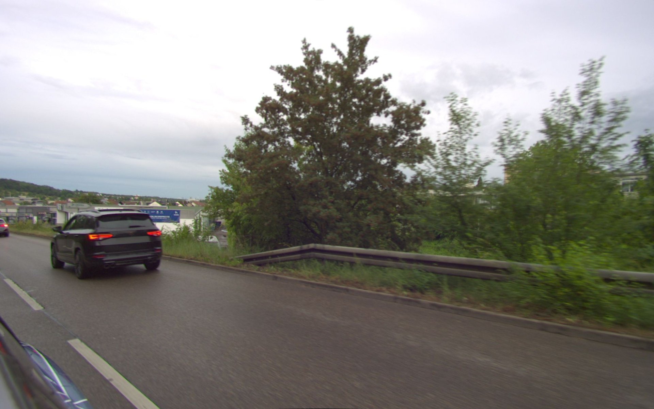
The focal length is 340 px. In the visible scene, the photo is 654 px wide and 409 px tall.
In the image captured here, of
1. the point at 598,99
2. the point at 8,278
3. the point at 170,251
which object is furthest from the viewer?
the point at 8,278

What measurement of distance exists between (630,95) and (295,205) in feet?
23.6

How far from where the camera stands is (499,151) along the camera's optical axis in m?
6.62

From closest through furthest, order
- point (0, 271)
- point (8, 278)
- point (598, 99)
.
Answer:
point (598, 99) → point (8, 278) → point (0, 271)

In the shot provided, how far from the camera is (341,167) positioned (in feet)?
38.1

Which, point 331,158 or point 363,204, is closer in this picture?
point 363,204

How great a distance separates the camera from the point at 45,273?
887 cm

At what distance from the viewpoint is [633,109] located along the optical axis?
556 centimetres

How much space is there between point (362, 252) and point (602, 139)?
4743 mm

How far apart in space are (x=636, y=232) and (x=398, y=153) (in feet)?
17.6

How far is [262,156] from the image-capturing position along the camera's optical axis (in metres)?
9.76

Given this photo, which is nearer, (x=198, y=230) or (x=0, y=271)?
(x=0, y=271)

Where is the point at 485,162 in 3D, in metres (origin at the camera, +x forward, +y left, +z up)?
(6.68, -3.21, 0.78)

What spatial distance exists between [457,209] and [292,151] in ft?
15.0

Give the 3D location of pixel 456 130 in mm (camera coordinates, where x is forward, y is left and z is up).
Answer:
(6877, -2724, 1427)

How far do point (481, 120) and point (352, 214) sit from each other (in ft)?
13.5

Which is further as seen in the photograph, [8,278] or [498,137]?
[8,278]

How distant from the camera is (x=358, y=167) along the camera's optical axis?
10.8 m

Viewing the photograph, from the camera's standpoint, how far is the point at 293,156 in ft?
29.7

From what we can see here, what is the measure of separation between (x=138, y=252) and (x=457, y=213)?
664 cm

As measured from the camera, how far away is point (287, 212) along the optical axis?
9641 mm

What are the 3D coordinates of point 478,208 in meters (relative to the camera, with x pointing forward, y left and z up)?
(6.73, -3.09, -0.09)

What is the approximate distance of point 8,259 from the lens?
464 inches
